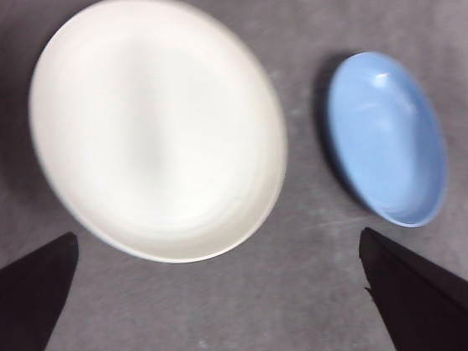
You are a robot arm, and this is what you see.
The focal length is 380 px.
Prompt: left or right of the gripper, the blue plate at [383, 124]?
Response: right

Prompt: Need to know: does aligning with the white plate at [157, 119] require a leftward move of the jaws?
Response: yes

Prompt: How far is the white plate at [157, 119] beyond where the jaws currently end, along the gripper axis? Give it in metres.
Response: 0.184

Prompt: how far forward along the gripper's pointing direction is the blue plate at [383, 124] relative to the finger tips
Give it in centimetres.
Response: 33.6

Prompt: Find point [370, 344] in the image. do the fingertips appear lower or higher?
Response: higher

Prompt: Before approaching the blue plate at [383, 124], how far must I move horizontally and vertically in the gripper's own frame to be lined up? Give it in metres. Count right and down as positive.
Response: (0.194, 0.062)

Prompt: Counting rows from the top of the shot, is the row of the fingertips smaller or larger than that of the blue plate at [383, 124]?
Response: larger

